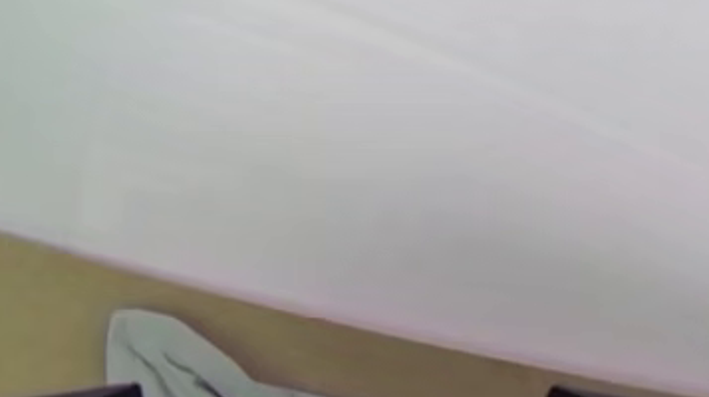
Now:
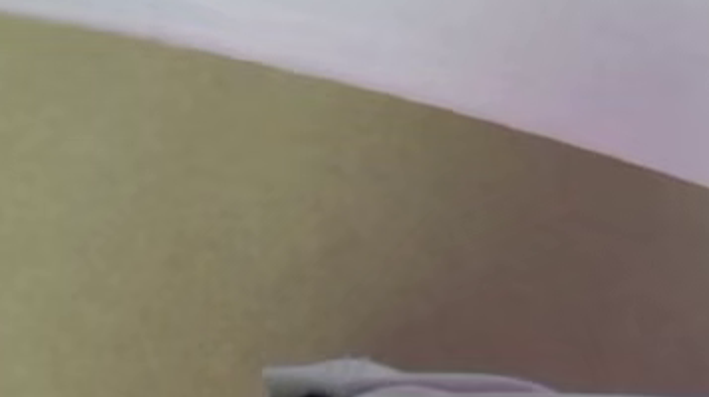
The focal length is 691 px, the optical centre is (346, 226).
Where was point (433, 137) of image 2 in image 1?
[223, 311]
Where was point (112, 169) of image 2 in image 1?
[89, 321]
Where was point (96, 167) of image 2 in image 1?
[82, 320]
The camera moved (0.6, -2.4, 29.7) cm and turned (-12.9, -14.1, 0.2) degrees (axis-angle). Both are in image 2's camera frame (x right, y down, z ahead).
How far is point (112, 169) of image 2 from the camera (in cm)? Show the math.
In image 1: (89, 321)
Lens distortion: too large to triangulate
Estimated depth ≈ 19.7 cm
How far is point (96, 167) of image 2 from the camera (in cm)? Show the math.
In image 1: (82, 320)
Lens distortion: too large to triangulate
Estimated depth ≈ 19.6 cm
